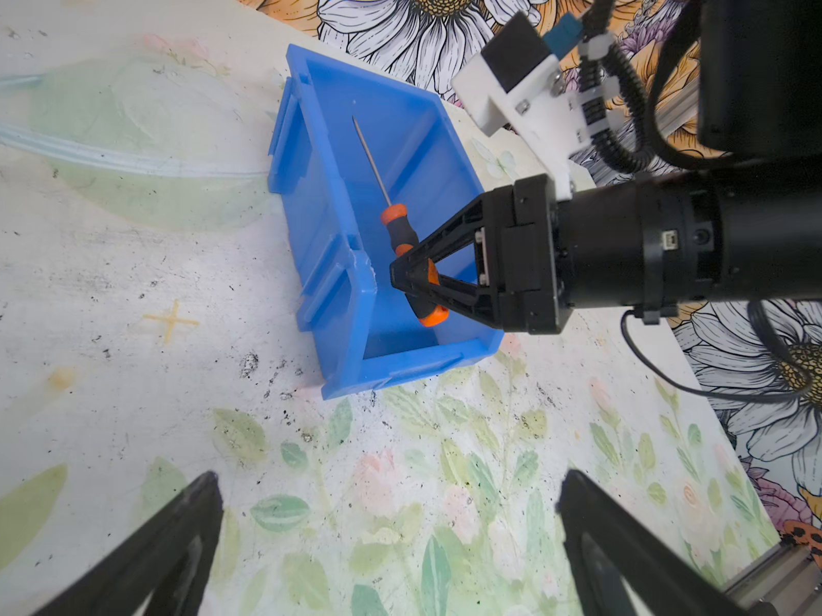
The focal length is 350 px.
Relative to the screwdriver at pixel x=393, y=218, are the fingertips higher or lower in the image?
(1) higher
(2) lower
(2)
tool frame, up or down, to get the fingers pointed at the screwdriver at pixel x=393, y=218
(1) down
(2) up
(2)
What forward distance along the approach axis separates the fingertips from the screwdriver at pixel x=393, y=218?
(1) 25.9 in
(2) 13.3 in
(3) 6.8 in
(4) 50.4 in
(3)
